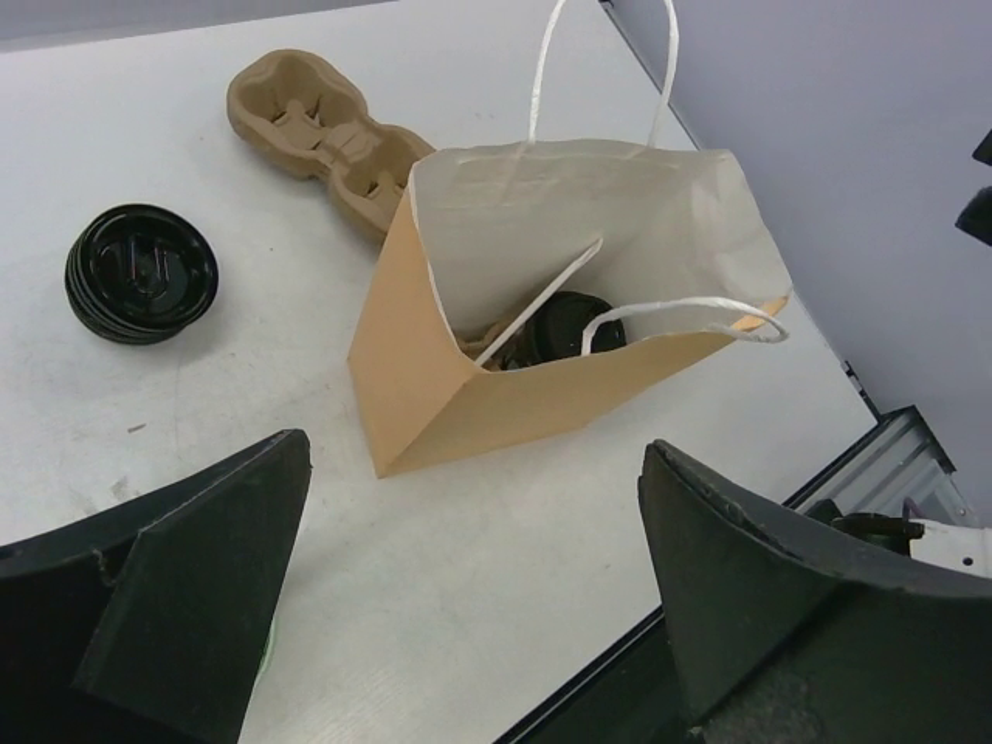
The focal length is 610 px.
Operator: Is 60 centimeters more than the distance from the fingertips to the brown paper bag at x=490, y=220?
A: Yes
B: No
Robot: A
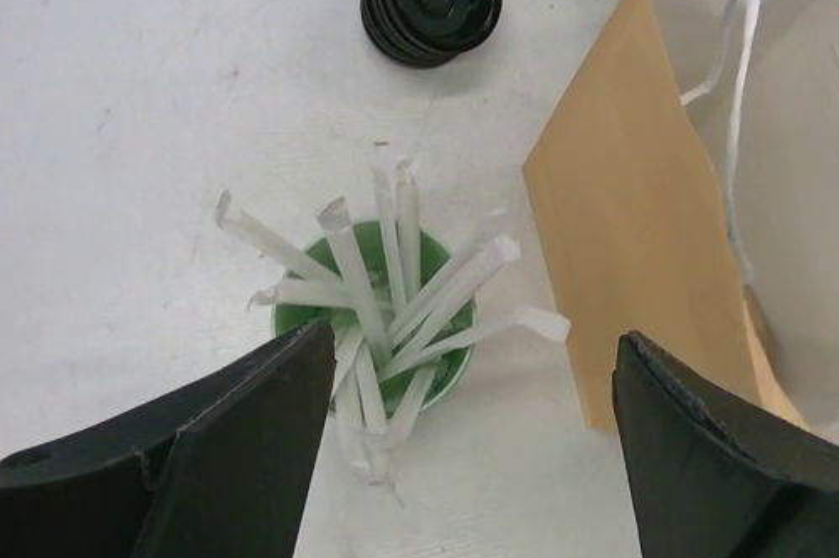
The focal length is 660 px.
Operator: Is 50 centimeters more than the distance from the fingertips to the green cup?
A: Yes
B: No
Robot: A
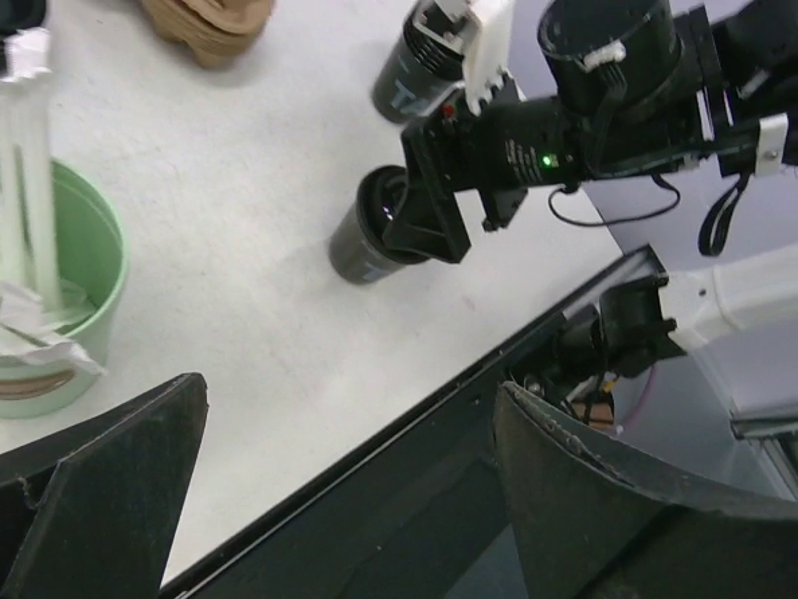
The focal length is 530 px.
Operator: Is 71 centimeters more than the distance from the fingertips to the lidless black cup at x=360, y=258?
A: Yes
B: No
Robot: A
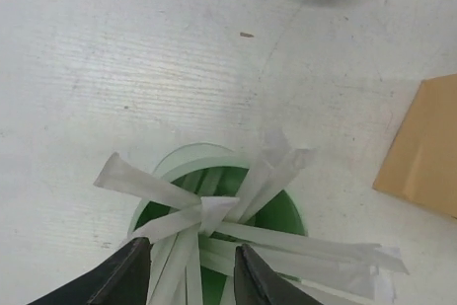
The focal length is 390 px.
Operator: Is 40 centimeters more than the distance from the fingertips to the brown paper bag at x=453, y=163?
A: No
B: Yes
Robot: B
